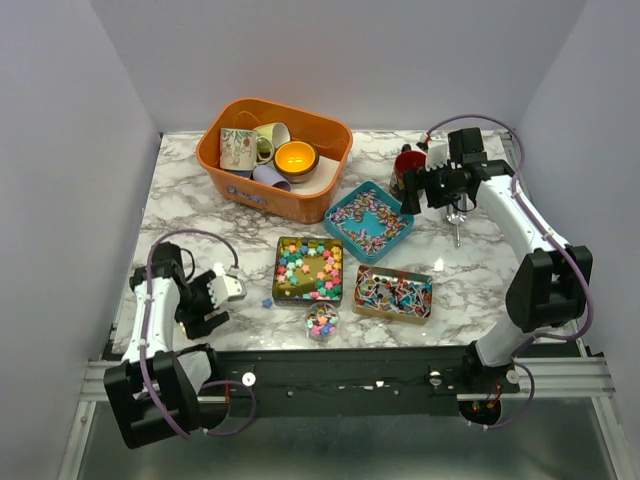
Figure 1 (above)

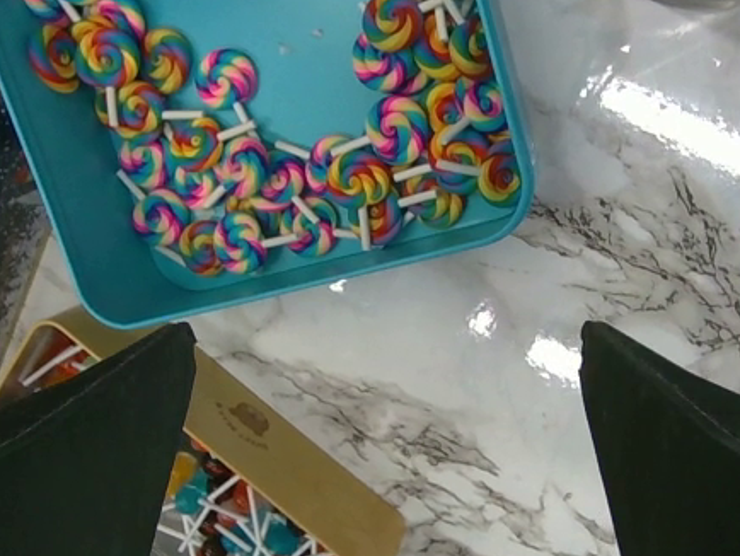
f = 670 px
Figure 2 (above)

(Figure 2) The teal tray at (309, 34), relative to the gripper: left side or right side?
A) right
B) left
B
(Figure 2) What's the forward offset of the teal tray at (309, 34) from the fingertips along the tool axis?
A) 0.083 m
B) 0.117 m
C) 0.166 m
C
